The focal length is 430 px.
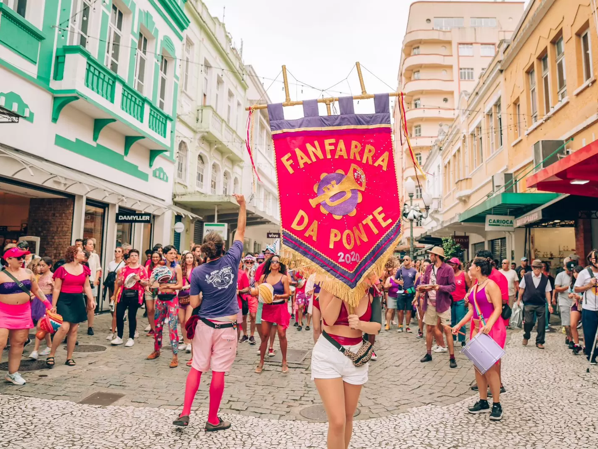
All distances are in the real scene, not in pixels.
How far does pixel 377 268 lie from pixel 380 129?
112cm

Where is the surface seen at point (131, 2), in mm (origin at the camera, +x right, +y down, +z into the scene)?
(-5073, -6721, 13257)

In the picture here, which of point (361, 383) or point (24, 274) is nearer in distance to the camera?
point (361, 383)

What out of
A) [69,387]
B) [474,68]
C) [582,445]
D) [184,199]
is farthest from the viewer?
[474,68]

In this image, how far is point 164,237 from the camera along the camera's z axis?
52.5ft

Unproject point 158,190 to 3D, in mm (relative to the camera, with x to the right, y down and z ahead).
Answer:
(-5097, -1245, 15844)

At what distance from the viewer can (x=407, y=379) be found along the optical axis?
20.6 feet

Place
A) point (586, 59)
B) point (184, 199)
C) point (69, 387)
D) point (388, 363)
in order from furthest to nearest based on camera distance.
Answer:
point (184, 199)
point (586, 59)
point (388, 363)
point (69, 387)

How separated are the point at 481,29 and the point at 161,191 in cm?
3932

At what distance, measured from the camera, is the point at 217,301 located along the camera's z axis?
183 inches

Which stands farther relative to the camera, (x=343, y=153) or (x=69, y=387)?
(x=69, y=387)

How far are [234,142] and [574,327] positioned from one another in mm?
17908

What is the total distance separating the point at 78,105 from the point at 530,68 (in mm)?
14138

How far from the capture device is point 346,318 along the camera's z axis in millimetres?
3205

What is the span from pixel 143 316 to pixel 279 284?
6.82 meters

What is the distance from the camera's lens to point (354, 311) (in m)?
3.21

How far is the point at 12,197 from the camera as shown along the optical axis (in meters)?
11.6

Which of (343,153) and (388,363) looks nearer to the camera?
(343,153)

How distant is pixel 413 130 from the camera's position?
143 ft

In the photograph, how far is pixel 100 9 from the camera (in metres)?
11.9

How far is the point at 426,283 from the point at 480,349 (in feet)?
12.7

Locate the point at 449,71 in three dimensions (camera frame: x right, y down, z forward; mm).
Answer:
(14880, -15050, 42107)

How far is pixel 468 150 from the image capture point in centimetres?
2237
